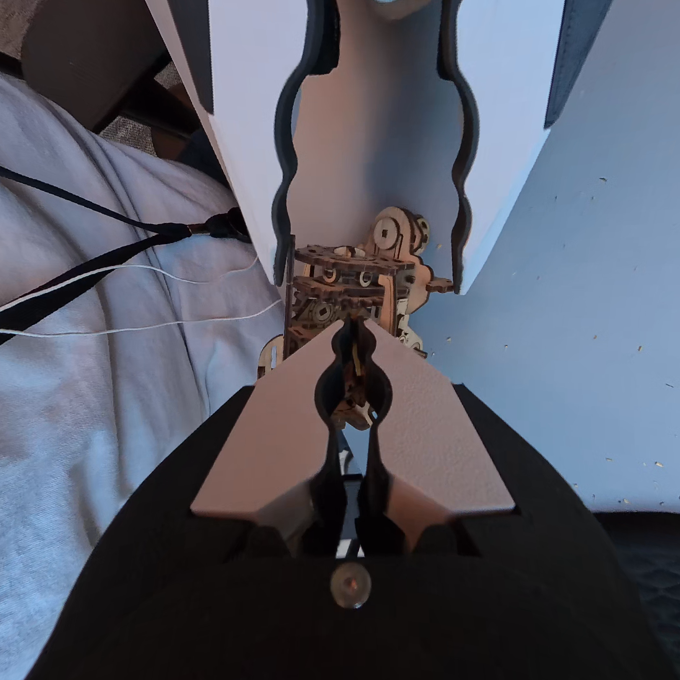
1. I'd like the distance from the camera to the spot at (x=153, y=513).
[1] 134 mm
[2] 31 mm
[3] 65 mm
[4] 278 mm
[3]
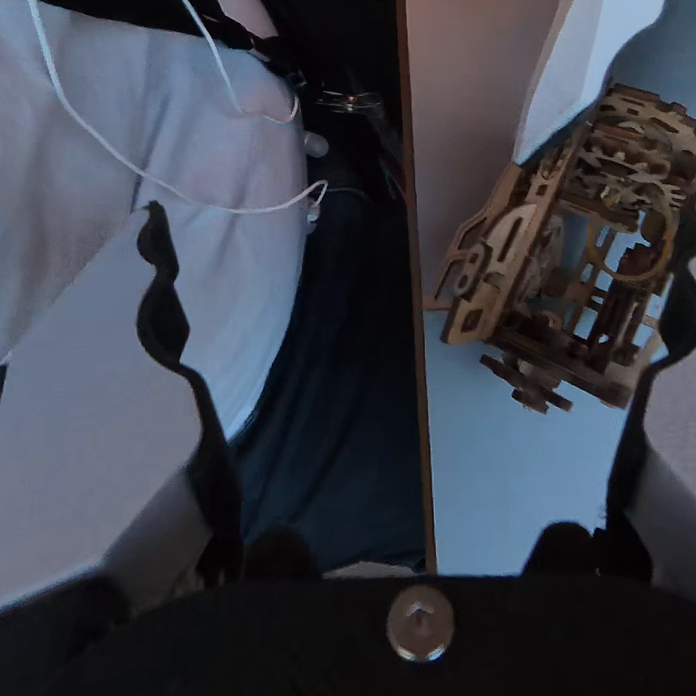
2. I'd like the distance from the camera to the spot at (x=118, y=322).
[1] 97 mm
[2] 188 mm
[3] 366 mm
[1]
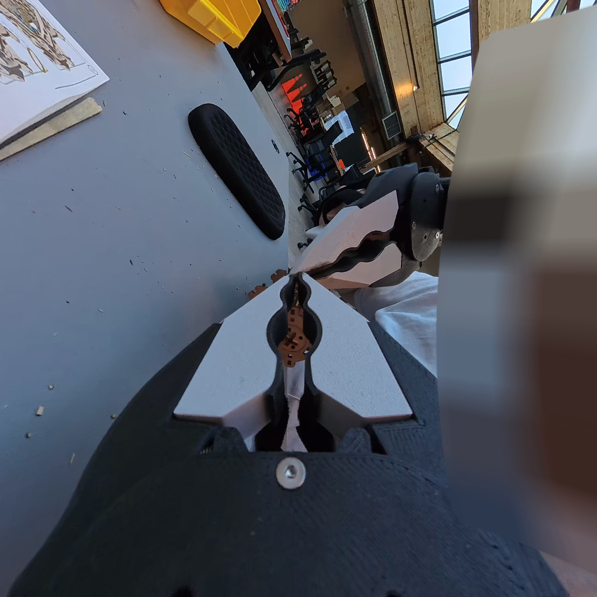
3. I'd like the distance from the camera to the spot at (x=538, y=0).
[1] 11230 mm
[2] 2045 mm
[3] 6365 mm
[4] 3608 mm
[4]
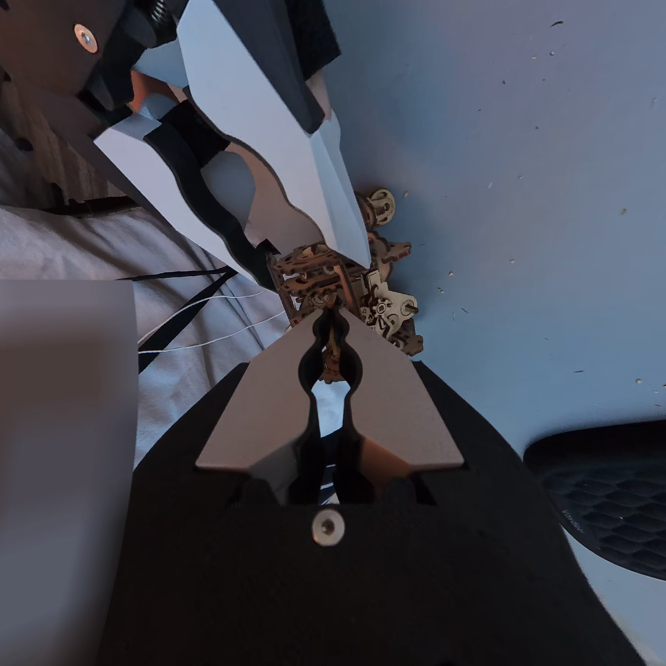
4. I'd like the distance from the camera to the spot at (x=170, y=222).
[1] 133 mm
[2] 269 mm
[1]
